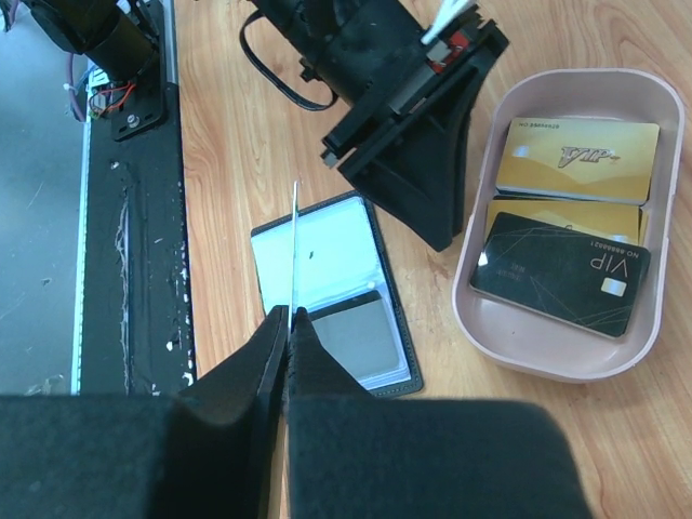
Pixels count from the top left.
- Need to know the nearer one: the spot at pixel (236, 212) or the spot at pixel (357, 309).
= spot at pixel (357, 309)
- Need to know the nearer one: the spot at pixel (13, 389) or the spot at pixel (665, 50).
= spot at pixel (665, 50)
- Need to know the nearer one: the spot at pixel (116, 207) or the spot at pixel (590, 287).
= spot at pixel (590, 287)
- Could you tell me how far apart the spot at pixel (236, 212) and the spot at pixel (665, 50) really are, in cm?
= 33.9
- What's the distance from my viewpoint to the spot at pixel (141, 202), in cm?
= 45.1
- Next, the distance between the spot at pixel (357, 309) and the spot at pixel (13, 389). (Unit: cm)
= 35.1
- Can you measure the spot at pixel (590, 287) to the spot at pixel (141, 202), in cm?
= 39.4
